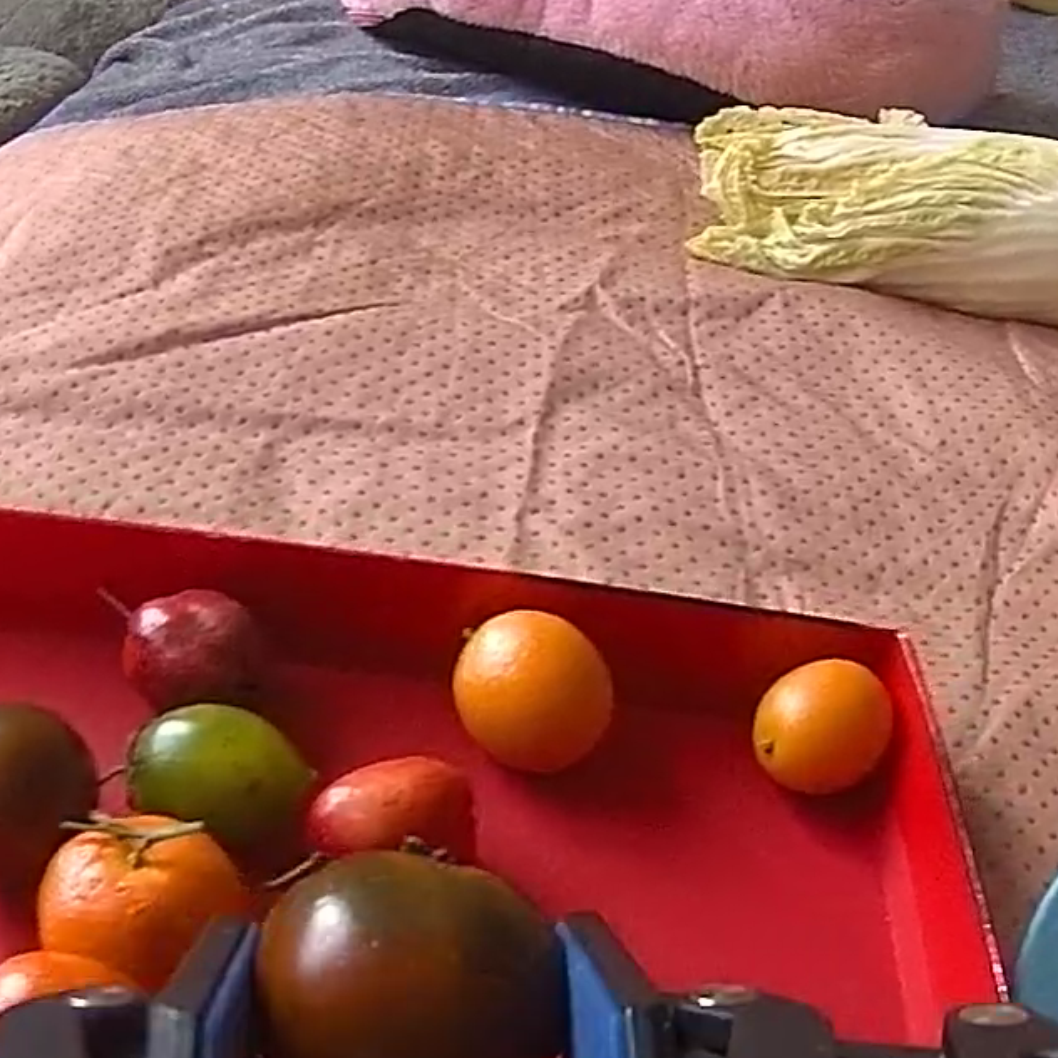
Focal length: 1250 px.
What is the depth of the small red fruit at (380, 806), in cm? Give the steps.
True size ≈ 3.2 cm
Endpoints: (309, 806), (474, 808)
Size in the image = √((474 − 309)² + (808 − 806)²) = 165 px
Depth = focal length × true size ÷ size in the image = 1250 × 3.2 ÷ 165 = 24.2 cm
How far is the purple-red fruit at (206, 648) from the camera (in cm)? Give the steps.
True size ≈ 3.2 cm
Endpoints: (120, 654), (266, 644)
Size in the image = √((266 − 120)² + (654 − 644)²) = 146 px
Depth = focal length × true size ÷ size in the image = 1250 × 3.2 ÷ 146 = 27.4 cm
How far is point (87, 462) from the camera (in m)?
0.355
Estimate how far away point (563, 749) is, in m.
0.269
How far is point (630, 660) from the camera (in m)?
0.291
